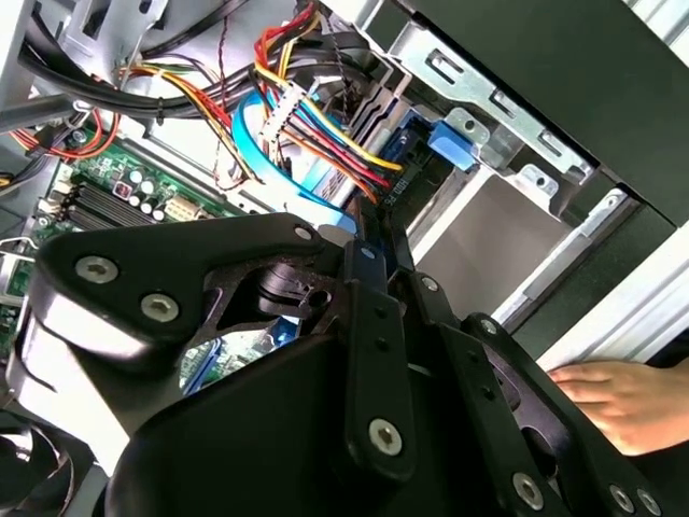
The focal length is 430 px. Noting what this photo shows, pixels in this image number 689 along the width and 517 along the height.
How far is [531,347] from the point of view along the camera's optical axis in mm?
173

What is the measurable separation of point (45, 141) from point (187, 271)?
0.756 ft

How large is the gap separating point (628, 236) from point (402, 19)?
110mm

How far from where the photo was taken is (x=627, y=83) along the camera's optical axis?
0.428ft

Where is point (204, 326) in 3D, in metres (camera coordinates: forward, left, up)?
(0.093, 0.031, -0.015)

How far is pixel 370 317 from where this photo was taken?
9.1cm

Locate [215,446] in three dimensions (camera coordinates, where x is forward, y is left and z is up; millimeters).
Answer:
(59, 18, -27)

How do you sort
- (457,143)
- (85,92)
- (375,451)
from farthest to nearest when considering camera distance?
(85,92), (457,143), (375,451)

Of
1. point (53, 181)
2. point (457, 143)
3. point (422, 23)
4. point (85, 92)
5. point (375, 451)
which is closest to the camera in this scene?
point (375, 451)

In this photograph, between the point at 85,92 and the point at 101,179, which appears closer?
the point at 85,92

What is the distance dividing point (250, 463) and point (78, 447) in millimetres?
361

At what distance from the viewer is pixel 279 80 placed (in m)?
0.134

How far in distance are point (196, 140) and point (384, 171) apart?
0.190 meters

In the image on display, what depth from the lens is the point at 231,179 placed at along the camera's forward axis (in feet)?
0.978

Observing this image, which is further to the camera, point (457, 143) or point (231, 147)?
point (231, 147)

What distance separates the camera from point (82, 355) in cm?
6.7

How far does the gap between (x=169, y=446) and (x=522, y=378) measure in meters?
0.084

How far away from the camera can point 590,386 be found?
383 mm

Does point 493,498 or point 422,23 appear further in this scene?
point 422,23

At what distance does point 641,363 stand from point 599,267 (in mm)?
332

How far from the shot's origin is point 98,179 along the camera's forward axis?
295 millimetres

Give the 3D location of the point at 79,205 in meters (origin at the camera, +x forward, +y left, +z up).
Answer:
(0.297, 0.186, 0.036)

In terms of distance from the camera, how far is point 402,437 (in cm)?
6.6
